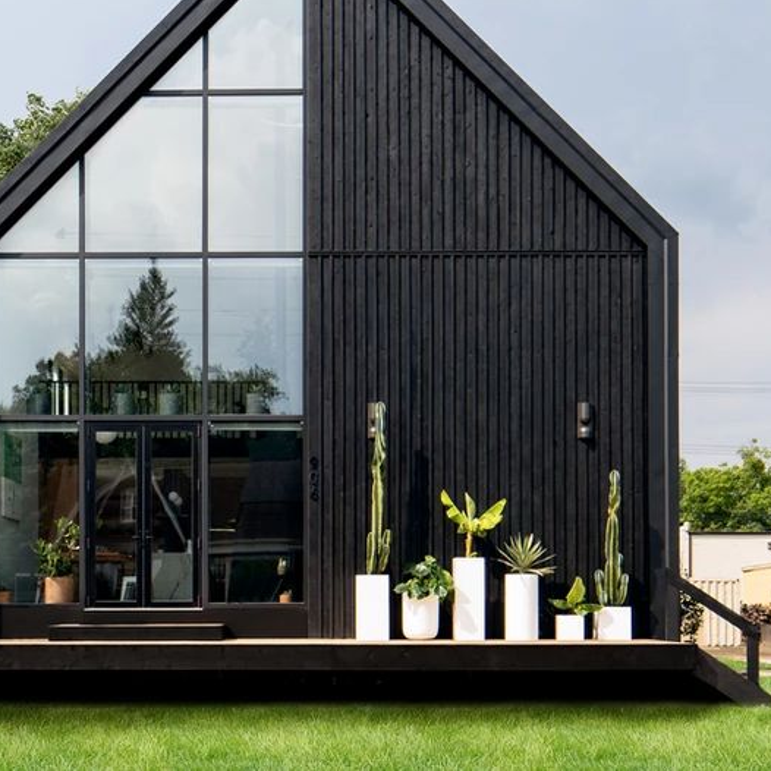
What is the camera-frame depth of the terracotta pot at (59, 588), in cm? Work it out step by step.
Edge pixels: (42, 589), (75, 589)
Real size parallel to the image plane ≈ 33.1 cm
Size in pixels = 75 - 42 = 33 px
Focal length ≈ 1650 px
Depth = focal length · real size / size in pixels = 1650 · 33.1 / 33 = 1655.0 cm
